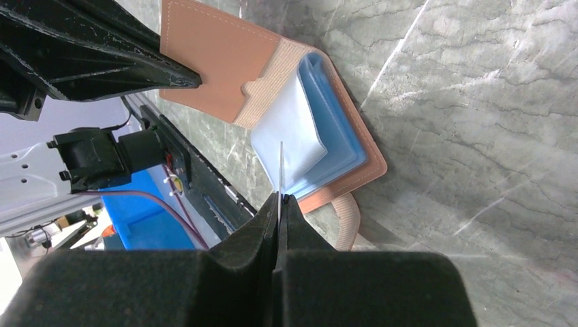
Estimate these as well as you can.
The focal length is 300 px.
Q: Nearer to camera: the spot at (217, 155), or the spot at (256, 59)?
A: spot at (256, 59)
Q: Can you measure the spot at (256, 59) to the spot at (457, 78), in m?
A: 0.111
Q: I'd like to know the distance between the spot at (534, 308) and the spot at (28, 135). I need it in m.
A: 0.821
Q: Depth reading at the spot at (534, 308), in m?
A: 0.124
